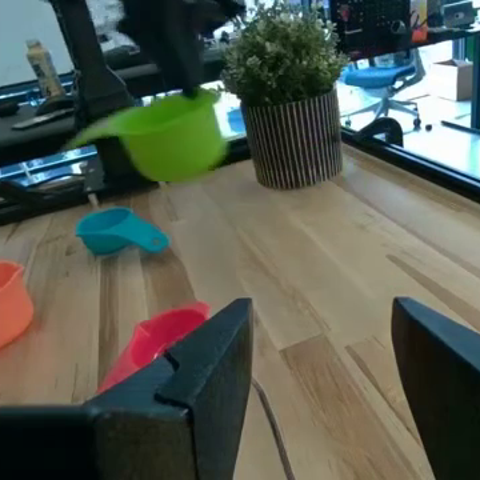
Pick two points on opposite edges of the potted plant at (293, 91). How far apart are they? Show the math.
Actual span: about 13.2 cm
Edges: (241, 111), (338, 76)
Span in pixels = sqrt((338 - 241)^2 + (111 - 76)^2) = 103 px
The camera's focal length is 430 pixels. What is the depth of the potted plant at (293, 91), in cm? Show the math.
Depth = focal length * actual span / span in pixels = 430 * 13.2 / 103 = 55.1 cm
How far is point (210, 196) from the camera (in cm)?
62.3
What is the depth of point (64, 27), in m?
0.566
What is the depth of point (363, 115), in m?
3.547
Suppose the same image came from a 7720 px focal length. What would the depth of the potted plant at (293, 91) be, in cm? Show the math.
Depth = focal length * actual span / span in pixels = 7720 * 13.2 / 103 = 989.4 cm
